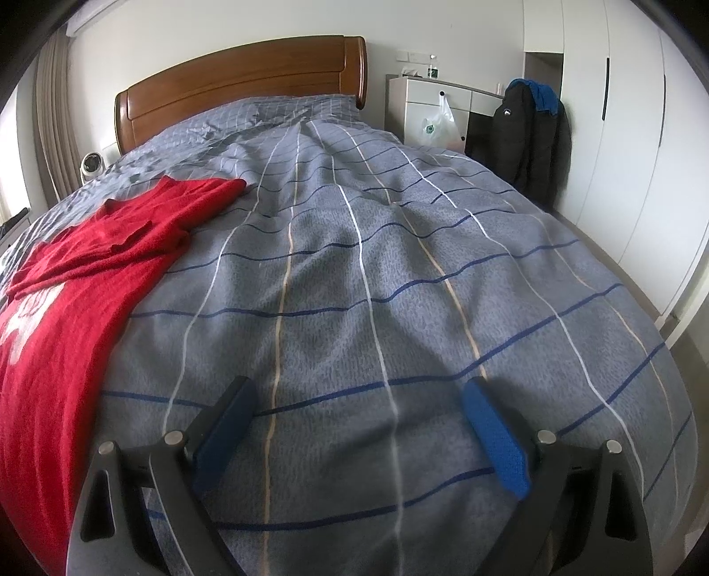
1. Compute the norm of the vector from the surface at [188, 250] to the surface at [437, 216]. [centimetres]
19.1 cm
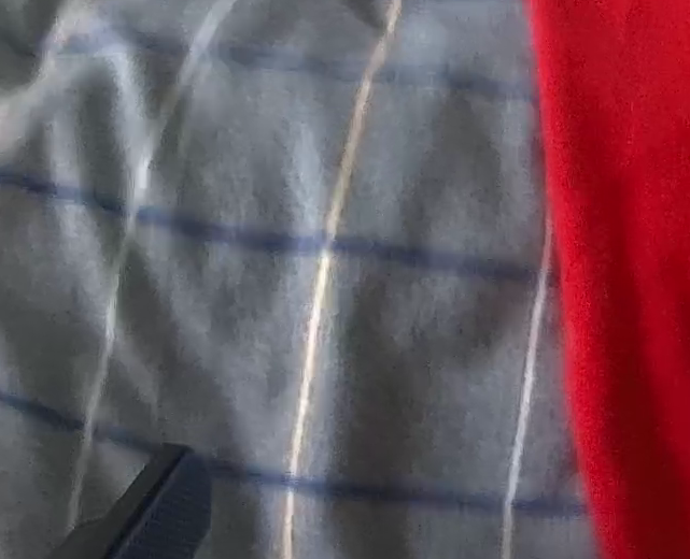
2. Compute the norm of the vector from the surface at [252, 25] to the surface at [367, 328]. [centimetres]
8.9 cm
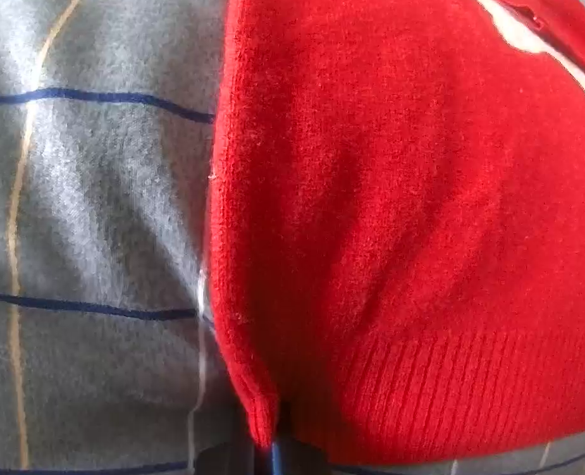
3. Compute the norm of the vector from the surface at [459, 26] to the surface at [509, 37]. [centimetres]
3.2 cm
